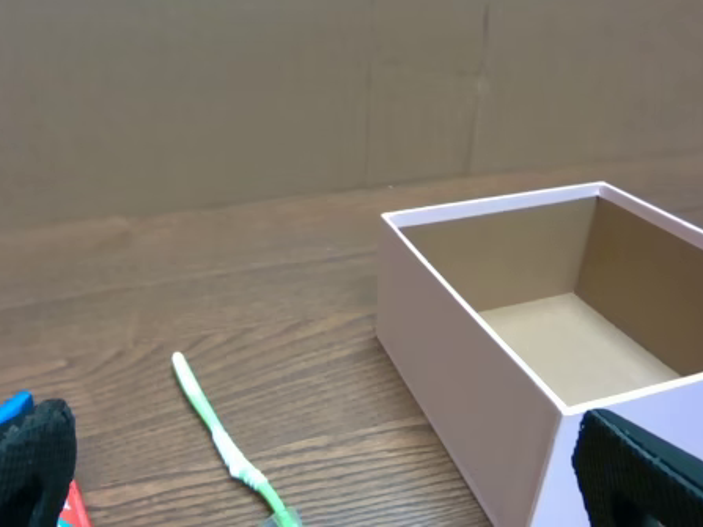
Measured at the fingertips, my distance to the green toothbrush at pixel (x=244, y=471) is 207 millimeters.
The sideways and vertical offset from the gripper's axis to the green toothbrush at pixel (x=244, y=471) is 46 millimeters to the left and 159 millimeters down.
